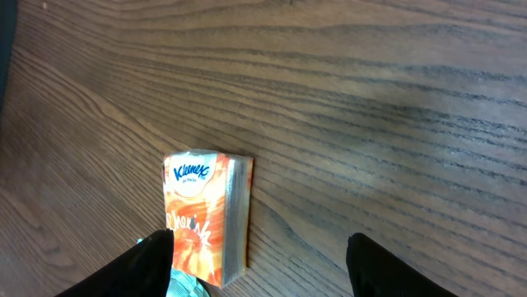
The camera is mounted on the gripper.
Prompt: Please check if the fingers are aligned to the orange tissue pack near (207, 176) within 0.61 inches. Yes or no?
Response: No

Prompt: Along the gripper's axis, how far is the orange tissue pack ahead of the jaws?
Response: ~2.3 inches

